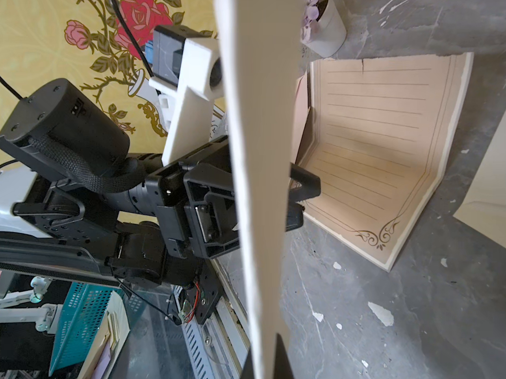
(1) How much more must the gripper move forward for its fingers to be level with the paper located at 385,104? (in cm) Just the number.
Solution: 22.9
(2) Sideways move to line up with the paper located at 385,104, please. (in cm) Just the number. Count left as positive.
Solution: -12.8
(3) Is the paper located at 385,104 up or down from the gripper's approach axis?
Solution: up
